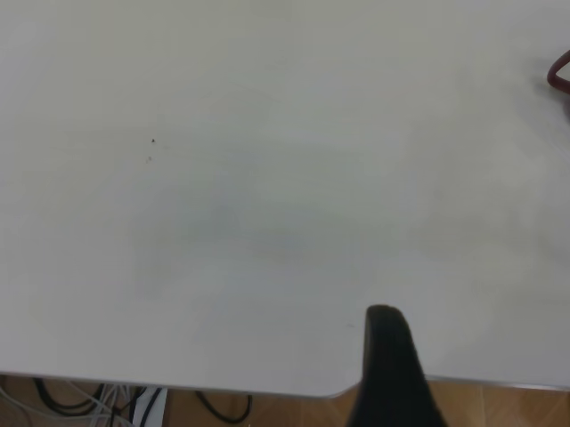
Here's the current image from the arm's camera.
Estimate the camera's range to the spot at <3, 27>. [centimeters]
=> 63.0 cm
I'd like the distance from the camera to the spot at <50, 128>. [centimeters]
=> 56.8 cm
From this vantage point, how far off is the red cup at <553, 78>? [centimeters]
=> 59.4 cm
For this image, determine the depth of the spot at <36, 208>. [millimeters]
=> 525 mm
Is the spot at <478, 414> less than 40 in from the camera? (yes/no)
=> No
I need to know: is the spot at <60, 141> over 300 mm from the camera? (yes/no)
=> Yes
